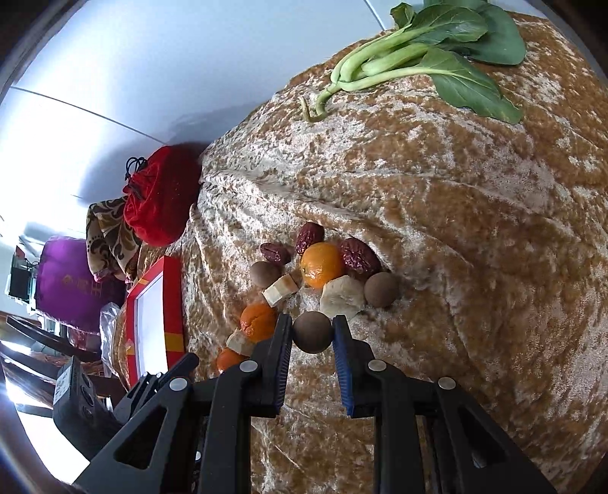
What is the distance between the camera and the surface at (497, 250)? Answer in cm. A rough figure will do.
Depth: 10 centimetres.
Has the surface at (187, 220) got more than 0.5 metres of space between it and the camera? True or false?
false
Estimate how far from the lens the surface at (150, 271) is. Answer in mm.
Looks like 327 millimetres.
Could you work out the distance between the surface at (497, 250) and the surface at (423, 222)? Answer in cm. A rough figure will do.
About 5 centimetres, straight-line.
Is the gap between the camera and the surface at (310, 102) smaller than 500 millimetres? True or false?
true
